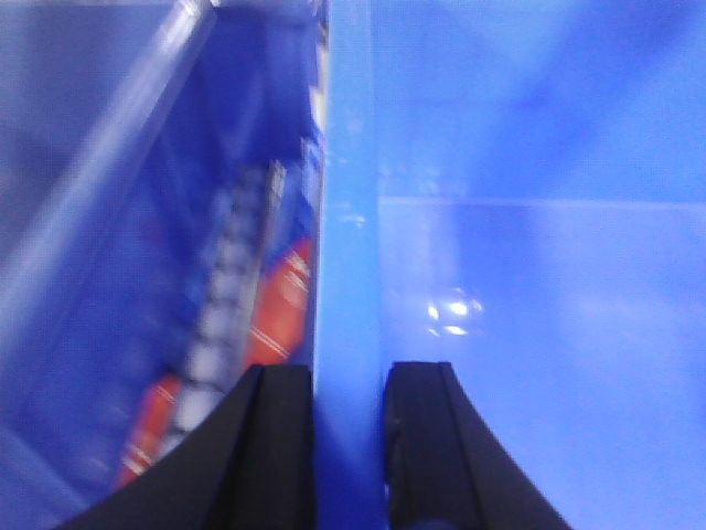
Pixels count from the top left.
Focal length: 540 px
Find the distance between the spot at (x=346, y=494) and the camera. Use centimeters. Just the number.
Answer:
10.8
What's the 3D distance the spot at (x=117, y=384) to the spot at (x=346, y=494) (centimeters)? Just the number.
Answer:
25.7
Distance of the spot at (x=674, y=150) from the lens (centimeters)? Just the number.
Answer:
31.6
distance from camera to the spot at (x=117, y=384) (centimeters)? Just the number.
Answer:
32.5
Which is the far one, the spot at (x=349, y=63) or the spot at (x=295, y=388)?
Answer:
spot at (x=349, y=63)
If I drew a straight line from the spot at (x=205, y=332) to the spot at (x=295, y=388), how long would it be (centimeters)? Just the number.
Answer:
34.9
